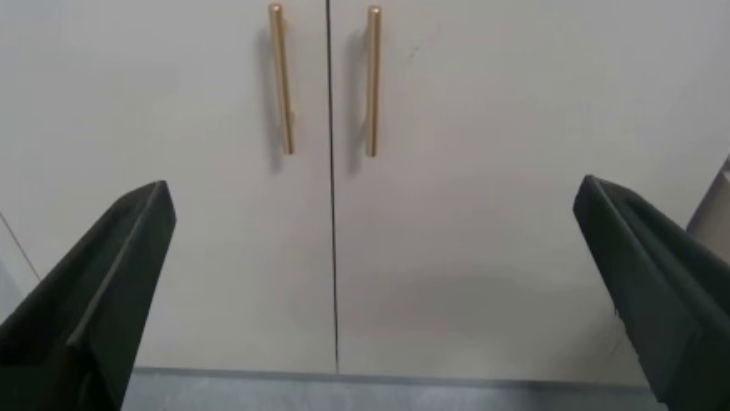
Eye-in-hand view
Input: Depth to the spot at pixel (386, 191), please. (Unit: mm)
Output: 592 millimeters
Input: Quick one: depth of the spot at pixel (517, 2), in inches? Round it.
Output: 18 inches
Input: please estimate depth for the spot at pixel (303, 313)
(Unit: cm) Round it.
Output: 74 centimeters
